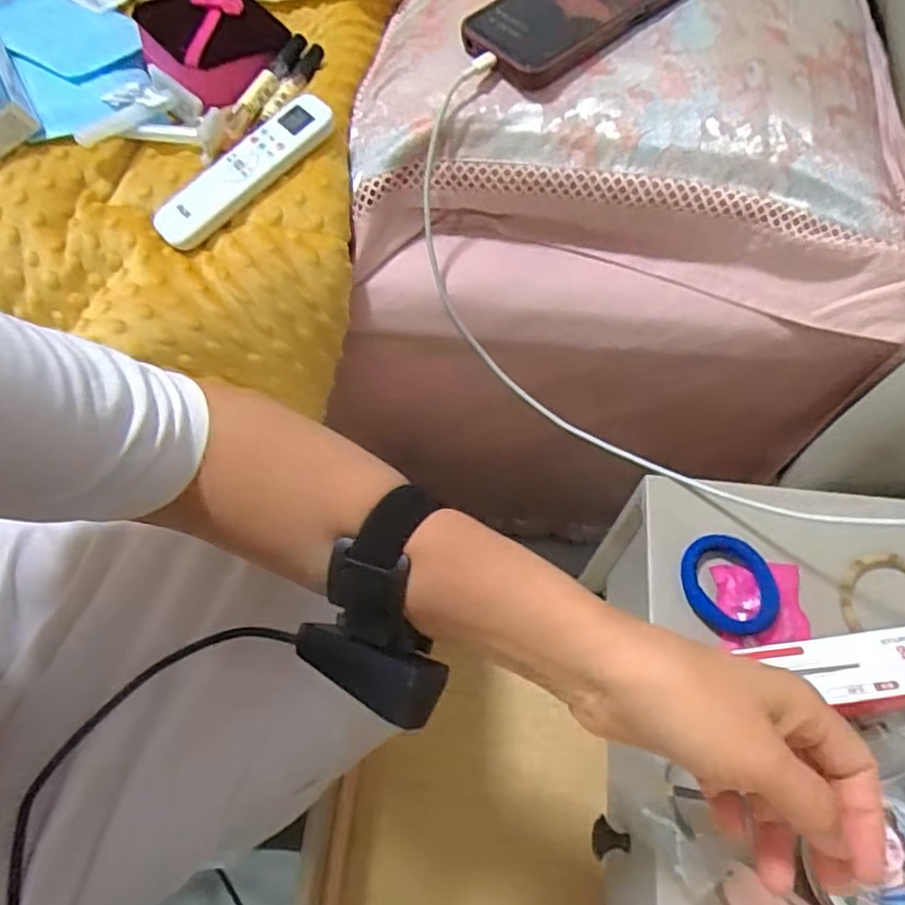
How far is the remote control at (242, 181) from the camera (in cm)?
46.4
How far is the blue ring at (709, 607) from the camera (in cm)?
40.5
